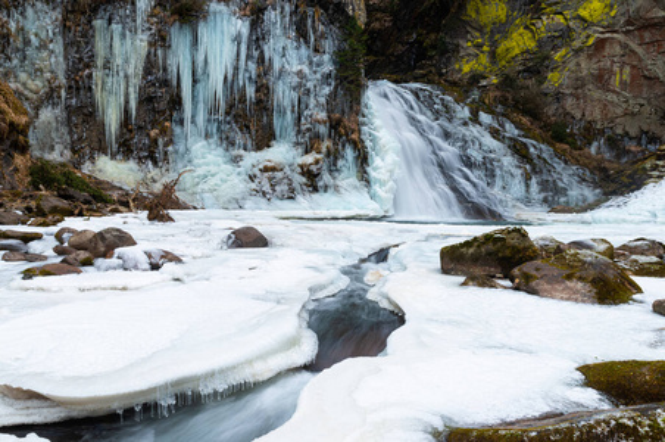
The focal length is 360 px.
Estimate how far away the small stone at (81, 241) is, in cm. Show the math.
Edge pixels: (67, 240), (92, 240)
True size ~ 28.9 cm
Apparent size = 92 - 67 = 25 px
Distance = focal length * true size / apparent size = 360 * 28.9 / 25 = 416.2 cm
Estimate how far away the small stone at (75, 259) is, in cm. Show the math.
Edge pixels: (61, 259), (94, 259)
True size ~ 33.7 cm
Apparent size = 94 - 61 = 33 px
Distance = focal length * true size / apparent size = 360 * 33.7 / 33 = 367.6 cm
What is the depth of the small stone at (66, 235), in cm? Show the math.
Edge pixels: (58, 243), (74, 228)
True size ~ 27.3 cm
Apparent size = sqrt((74 - 58)**2 + (243 - 228)**2) = 22 px
Distance = focal length * true size / apparent size = 360 * 27.3 / 22 = 446.7 cm
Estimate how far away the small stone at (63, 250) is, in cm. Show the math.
Edge pixels: (52, 248), (75, 251)
True size ~ 25.8 cm
Apparent size = sqrt((75 - 52)**2 + (251 - 248)**2) = 23 px
Distance = focal length * true size / apparent size = 360 * 25.8 / 23 = 403.8 cm
